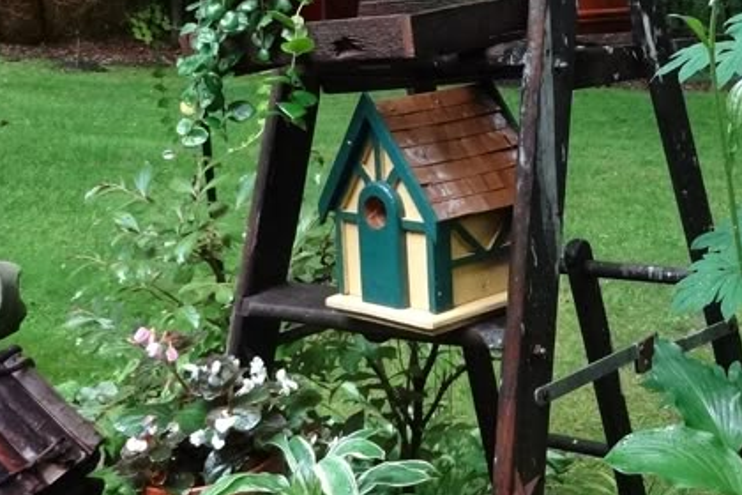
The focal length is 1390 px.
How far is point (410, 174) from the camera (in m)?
1.598
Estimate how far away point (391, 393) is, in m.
2.225
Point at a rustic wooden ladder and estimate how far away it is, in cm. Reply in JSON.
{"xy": [518, 336], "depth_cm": 146.3}
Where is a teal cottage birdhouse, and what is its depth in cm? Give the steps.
Location: (424, 207)
Endpoints: (405, 324), (442, 91)
Size in pixels = √((442 − 405)² + (324 − 91)²) = 236 px
Physical size ≈ 28.0 cm
Depth = focal length × physical size / size in pixels = 1390 × 28.0 / 236 = 164.9 cm
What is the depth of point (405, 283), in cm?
163.3
